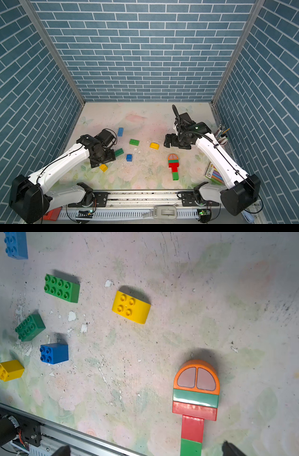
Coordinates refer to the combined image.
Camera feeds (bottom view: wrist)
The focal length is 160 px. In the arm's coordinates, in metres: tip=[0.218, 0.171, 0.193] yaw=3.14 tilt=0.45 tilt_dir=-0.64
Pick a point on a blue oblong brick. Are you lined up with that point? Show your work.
Blue oblong brick: at (14, 236)
Where the gripper would land: (181, 376)
Gap right in the image ≈ -0.333 m
Gap up in the image ≈ 0.229 m
Image right, in the arm's axes = (cos(yaw), sin(yaw)) = (cos(3.14), sin(3.14)) = (-1.000, 0.002)
Image up, in the arm's axes = (-sin(yaw), cos(yaw)) = (-0.002, -1.000)
Move = gap right · image right + gap up · image up = -0.333 · (-1.000, 0.002) + 0.229 · (-0.002, -1.000) = (0.333, -0.230) m
Target = tip + move = (0.218, 0.171) + (0.333, -0.230) = (0.551, -0.059) m
Length of the move = √(0.333² + (-0.230)²) = 0.405 m
Lined up (within 0.02 m)? 0.405 ≥ 0.02, so no
